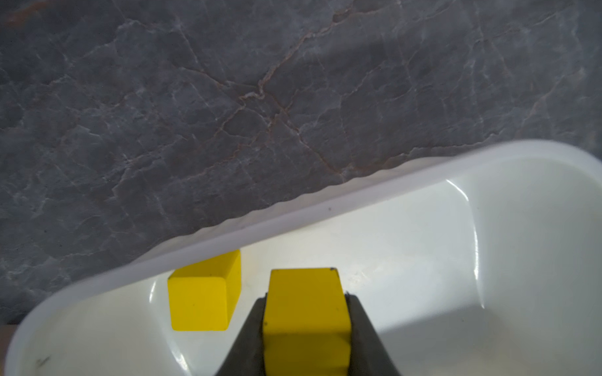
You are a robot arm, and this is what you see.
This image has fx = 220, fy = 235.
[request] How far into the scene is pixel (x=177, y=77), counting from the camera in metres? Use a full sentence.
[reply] Pixel (x=177, y=77) has a depth from the camera of 0.125 m.
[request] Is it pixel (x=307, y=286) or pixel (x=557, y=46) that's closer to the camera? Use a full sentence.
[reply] Looking at pixel (x=307, y=286) and pixel (x=557, y=46), what sits nearer the lens is pixel (x=307, y=286).
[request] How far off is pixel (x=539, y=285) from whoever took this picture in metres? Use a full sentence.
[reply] The distance from the camera to pixel (x=539, y=285) is 0.117 m.
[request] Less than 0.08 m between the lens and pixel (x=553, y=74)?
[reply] No.
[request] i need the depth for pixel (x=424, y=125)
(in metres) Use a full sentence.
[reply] The range from the camera to pixel (x=424, y=125) is 0.136 m.
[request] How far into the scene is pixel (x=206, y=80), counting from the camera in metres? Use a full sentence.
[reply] Seen from the camera, pixel (x=206, y=80) lies at a depth of 0.126 m.
